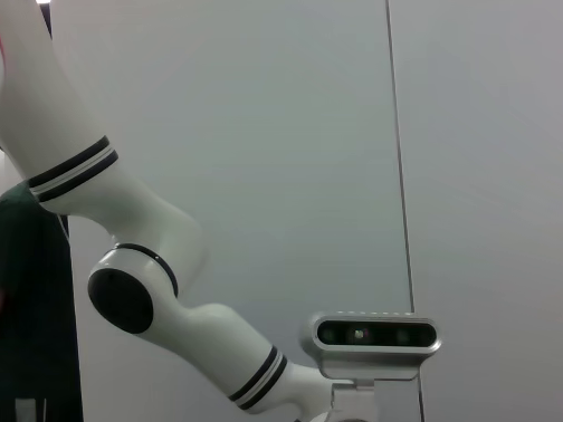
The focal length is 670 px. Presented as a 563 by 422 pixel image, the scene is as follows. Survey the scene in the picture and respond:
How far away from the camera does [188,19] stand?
2.748 ft

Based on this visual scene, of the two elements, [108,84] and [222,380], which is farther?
[108,84]

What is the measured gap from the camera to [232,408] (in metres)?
0.83

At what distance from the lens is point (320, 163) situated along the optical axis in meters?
0.84

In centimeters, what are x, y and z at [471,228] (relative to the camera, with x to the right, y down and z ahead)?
(23.5, 2.1, 83.3)

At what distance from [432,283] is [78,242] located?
0.44 metres

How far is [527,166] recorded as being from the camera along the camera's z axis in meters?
0.83

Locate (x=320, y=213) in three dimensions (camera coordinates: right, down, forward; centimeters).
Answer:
(4.8, 0.3, 83.8)

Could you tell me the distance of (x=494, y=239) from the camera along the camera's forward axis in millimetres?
831

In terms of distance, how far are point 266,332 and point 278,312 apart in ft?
0.10

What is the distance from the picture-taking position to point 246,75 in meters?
0.84

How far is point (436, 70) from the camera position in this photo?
0.84 meters

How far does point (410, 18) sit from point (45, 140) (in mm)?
515

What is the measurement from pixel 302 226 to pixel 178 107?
0.21 m

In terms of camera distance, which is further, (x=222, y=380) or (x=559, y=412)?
(x=559, y=412)

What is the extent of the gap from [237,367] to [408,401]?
337mm

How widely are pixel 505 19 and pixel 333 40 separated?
0.21 metres

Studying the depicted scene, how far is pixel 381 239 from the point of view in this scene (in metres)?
0.84

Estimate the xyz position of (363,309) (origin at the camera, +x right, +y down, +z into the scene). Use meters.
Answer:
(0.102, 0.123, 0.832)

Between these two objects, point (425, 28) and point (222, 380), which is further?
point (425, 28)

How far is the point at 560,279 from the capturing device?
820 millimetres
